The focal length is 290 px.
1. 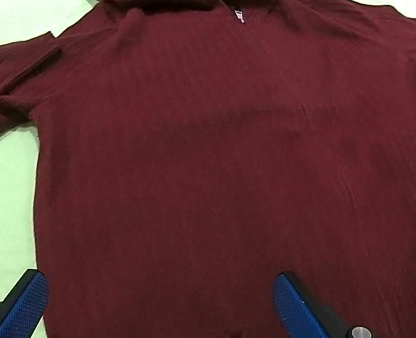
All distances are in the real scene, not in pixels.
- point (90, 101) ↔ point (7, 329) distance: 20.2 centimetres.
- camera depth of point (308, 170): 20.8 centimetres.
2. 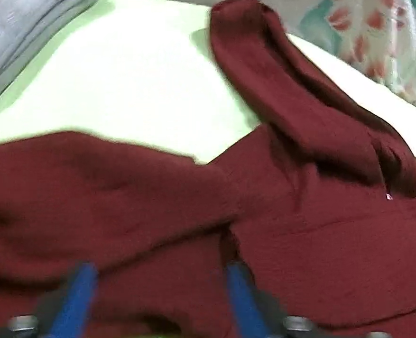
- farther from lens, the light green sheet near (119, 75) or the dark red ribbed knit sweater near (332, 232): The light green sheet.
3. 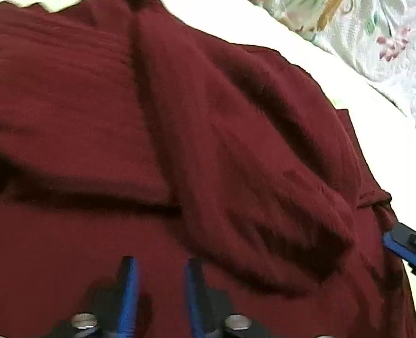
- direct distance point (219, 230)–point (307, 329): 10.8 centimetres.
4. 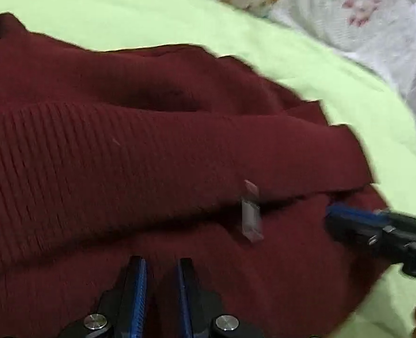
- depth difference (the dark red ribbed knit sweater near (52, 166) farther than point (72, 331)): 3.9 centimetres.
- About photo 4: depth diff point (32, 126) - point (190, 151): -3.6 centimetres.
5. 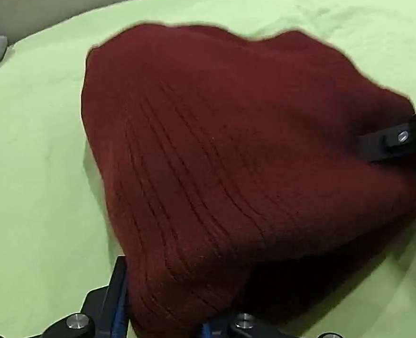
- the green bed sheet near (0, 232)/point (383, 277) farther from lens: The green bed sheet near (0, 232).
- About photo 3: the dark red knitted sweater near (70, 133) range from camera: 15.1 centimetres.
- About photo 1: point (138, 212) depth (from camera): 18.6 centimetres.
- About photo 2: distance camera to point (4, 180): 14.5 centimetres.
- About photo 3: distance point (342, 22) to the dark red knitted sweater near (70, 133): 61.1 centimetres.
